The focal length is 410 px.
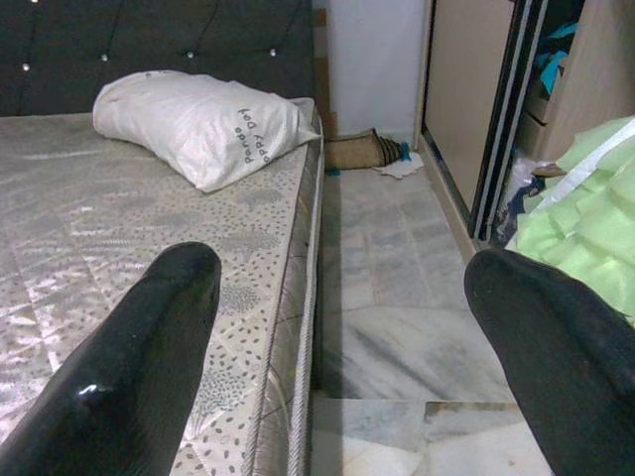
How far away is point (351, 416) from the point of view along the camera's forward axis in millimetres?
889

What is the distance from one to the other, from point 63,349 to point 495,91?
1.053m

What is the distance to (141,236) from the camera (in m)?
0.775

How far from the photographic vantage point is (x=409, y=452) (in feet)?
2.714

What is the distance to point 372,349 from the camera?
101.8cm

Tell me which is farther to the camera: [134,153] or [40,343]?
[134,153]

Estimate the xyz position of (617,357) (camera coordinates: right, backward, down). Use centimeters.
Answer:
(4.5, -6.0, 1.8)

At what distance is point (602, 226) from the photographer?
2.089ft

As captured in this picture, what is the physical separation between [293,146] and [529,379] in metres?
0.978

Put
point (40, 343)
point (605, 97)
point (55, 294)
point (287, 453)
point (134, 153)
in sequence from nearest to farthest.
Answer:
point (287, 453) < point (40, 343) < point (55, 294) < point (605, 97) < point (134, 153)

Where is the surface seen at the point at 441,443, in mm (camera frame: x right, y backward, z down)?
(253, -837, 431)

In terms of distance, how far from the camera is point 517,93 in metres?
0.943

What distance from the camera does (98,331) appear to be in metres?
0.066

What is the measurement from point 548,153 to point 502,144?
126 millimetres

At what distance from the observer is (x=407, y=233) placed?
1.364 meters

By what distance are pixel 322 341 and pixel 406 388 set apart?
23.7cm

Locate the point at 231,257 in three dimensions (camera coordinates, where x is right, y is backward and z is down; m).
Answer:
(-0.155, -0.711, 0.035)

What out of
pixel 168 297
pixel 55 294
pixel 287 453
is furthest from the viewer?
pixel 55 294

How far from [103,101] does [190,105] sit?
1.128ft

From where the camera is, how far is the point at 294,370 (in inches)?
22.85

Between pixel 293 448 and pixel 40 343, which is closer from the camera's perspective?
pixel 293 448

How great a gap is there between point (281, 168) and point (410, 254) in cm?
54.5

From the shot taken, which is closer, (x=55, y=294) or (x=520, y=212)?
(x=55, y=294)
